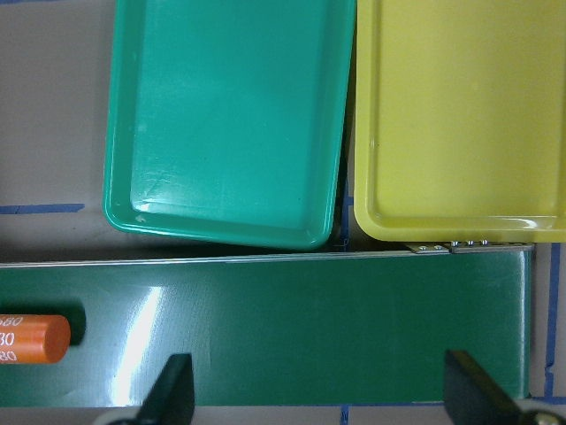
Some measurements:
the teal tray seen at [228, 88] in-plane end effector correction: left 75 mm and up 161 mm
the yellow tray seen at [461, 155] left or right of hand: right
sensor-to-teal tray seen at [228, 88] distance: 458 mm
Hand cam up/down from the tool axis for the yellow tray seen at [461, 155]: up
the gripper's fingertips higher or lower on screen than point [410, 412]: higher
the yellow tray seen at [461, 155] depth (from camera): 454 mm
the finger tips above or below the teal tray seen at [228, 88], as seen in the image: below
